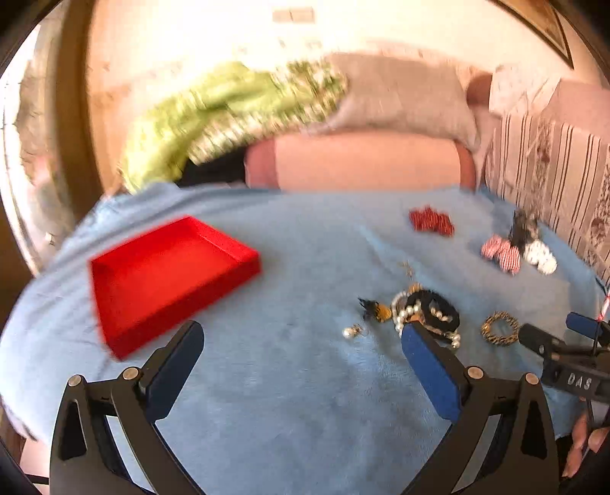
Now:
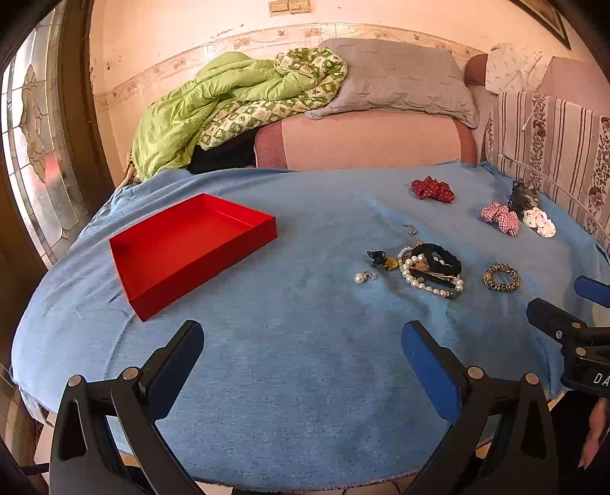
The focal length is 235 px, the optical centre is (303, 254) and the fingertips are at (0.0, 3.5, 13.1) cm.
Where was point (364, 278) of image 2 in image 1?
[354, 333]
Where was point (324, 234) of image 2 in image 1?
[312, 273]
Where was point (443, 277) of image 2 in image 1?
[439, 332]
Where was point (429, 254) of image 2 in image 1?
[426, 305]
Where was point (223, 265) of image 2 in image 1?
[203, 303]
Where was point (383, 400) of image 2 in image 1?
[364, 471]
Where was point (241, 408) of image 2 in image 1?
[215, 475]
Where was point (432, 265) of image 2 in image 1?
[429, 319]
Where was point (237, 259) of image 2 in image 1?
[218, 296]
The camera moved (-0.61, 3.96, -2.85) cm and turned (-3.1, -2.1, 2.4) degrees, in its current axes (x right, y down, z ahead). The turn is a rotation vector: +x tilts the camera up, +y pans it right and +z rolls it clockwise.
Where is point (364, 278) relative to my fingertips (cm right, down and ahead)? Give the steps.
Same point in image 1: (354, 333)
Lens distortion: too large to triangulate
Depth ≈ 26.1 cm
Right of the camera ≈ 7.0 cm
Down from the camera ≈ 2.8 cm
Offset = (right, down, depth) - fingertips = (7.0, 2.8, 26.1) - (0.0, 3.5, 13.1) = (7.0, -0.7, 13.0) cm
Between the fingers? no
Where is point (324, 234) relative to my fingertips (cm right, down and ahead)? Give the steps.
Same point in image 1: (312, 273)
Lens distortion: small
Corrected for the turn = (312, 273) rotated by (3.1, 2.1, -2.4) degrees = (321, 260)
Shift in y = 260 - 234 = 26 px
Pixels from centre = 260 - 254 = 6 px
Depth = (focal length × move down - pixels from centre × move ahead) / shift = (235 × 3.96 - 6 × (-2.85)) / 26 = (930.6 - (-17.1)) / 26 = 947.7 / 26 = 36.5 cm
Right of the camera = (x - centre x) × depth / focal length = (324 - 303) × 36.5 / 235 = 3.3 cm
Down from the camera = (y - centre y) × depth / focal length = (234 - 254) × 36.5 / 235 = -3.1 cm
Offset = (right, down, depth) - fingertips = (3.3, -3.1, 36.5) - (0.0, 3.5, 13.1) = (3.3, -6.6, 23.4) cm
Between the fingers? no
